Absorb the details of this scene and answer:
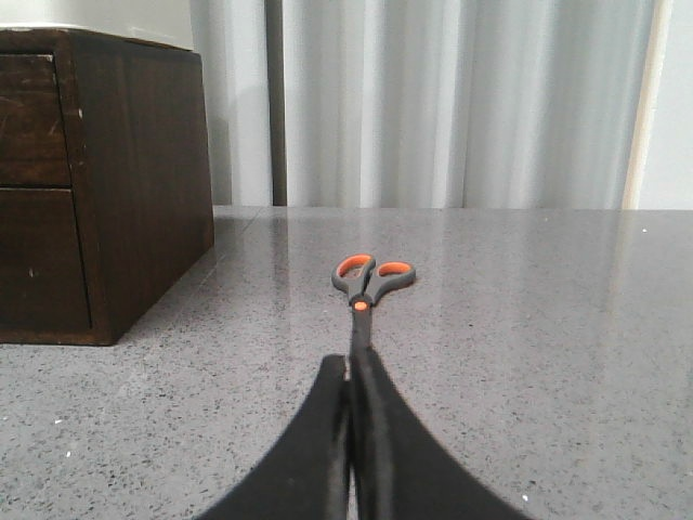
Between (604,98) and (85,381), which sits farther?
(604,98)

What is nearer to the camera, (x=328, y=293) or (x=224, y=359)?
(x=224, y=359)

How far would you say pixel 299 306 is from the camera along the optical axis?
45.1cm

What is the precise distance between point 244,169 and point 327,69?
7.37 inches

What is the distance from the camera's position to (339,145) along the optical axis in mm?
785

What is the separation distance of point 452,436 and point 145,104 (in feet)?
1.086

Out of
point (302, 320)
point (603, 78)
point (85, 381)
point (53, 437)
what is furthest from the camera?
point (603, 78)

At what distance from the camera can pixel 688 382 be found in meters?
0.340

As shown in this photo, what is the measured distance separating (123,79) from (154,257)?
142 millimetres

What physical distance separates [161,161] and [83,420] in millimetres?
230

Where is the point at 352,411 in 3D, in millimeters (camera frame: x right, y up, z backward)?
(2, -27, -89)

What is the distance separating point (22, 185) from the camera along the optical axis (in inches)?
13.54

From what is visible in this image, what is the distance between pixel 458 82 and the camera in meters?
0.731

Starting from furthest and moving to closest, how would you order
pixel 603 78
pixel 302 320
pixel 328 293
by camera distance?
pixel 603 78, pixel 328 293, pixel 302 320

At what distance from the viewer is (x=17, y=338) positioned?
0.379 meters

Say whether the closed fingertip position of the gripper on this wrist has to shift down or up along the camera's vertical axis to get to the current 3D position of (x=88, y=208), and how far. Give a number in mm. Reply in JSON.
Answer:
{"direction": "up", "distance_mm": 57}

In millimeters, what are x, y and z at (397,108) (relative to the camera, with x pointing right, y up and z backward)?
(78, 196, -758)

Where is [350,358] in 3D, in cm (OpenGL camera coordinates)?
(0.1, -2.3, -11.3)

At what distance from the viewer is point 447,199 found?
2.590 ft

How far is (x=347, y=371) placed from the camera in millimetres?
104

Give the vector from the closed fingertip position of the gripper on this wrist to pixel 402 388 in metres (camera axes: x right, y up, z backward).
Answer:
(0.034, -0.055, -0.214)

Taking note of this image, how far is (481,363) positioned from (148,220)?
0.279 m

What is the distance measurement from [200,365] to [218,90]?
0.511 metres

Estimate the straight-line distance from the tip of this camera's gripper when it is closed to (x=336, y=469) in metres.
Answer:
0.045

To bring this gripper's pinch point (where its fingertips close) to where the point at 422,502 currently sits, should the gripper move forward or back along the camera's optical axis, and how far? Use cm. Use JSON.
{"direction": "back", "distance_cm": 5.3}

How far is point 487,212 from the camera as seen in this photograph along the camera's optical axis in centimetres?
78.4

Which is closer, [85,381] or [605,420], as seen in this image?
[605,420]
